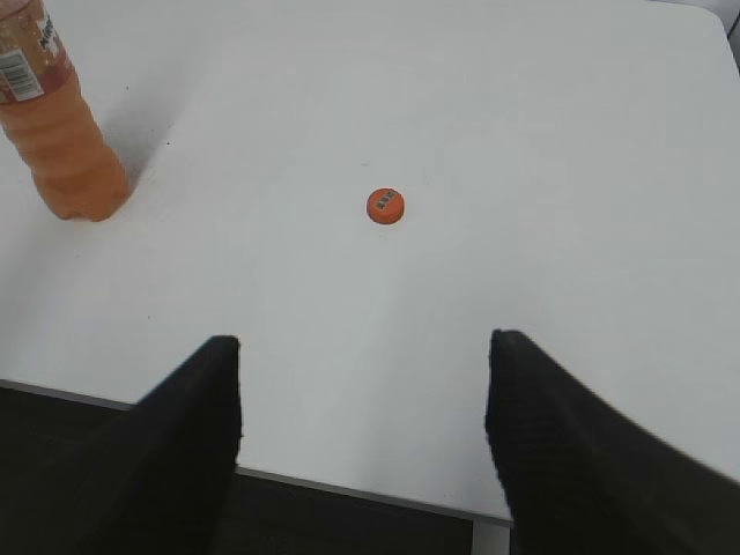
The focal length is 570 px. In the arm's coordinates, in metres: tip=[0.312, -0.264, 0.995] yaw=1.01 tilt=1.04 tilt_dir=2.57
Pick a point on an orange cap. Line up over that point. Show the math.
Orange cap: at (386, 205)
Where the gripper would land: (356, 544)
Offset right in the image ≈ 0.024 m
Offset up in the image ≈ 0.224 m
Image right, in the arm's axes = (cos(yaw), sin(yaw)) = (cos(1.01), sin(1.01)) = (0.532, 0.847)
Image up, in the arm's axes = (-sin(yaw), cos(yaw)) = (-0.847, 0.532)
Move = offset right * image right + offset up * image up = 0.024 * (0.532, 0.847) + 0.224 * (-0.847, 0.532) = (-0.177, 0.139) m
Target = tip + move = (0.312, -0.264) + (-0.177, 0.139) = (0.135, -0.125) m
Distance to move = sqrt((-0.177)^2 + 0.139^2) = 0.225 m
Lined up to begin with (within 0.02 m)? 0.225 >= 0.02, so no
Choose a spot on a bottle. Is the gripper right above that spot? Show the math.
Bottle: at (81, 179)
Where the gripper would land: (356, 544)
Offset right in the image ≈ -0.190 m
Offset up in the image ≈ 0.228 m
Image right, in the arm's axes = (cos(yaw), sin(yaw)) = (cos(1.01), sin(1.01)) = (0.532, 0.847)
Image up, in the arm's axes = (-sin(yaw), cos(yaw)) = (-0.847, 0.532)
Move = offset right * image right + offset up * image up = -0.190 * (0.532, 0.847) + 0.228 * (-0.847, 0.532) = (-0.294, -0.040) m
Target = tip + move = (0.312, -0.264) + (-0.294, -0.040) = (0.018, -0.304) m
Distance to move = sqrt((-0.294)^2 + (-0.040)^2) = 0.297 m
Lined up (within 0.02 m)? 0.297 >= 0.02, so no
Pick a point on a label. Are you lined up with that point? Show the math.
Label: at (35, 60)
Where the gripper would land: (356, 544)
Offset right in the image ≈ -0.184 m
Offset up in the image ≈ 0.237 m
Image right, in the arm's axes = (cos(yaw), sin(yaw)) = (cos(1.01), sin(1.01)) = (0.532, 0.847)
Image up, in the arm's axes = (-sin(yaw), cos(yaw)) = (-0.847, 0.532)
Move = offset right * image right + offset up * image up = -0.184 * (0.532, 0.847) + 0.237 * (-0.847, 0.532) = (-0.299, -0.030) m
Target = tip + move = (0.312, -0.264) + (-0.299, -0.030) = (0.013, -0.294) m
Distance to move = sqrt((-0.299)^2 + (-0.030)^2) = 0.301 m
Lined up (within 0.02 m)? 0.301 >= 0.02, so no
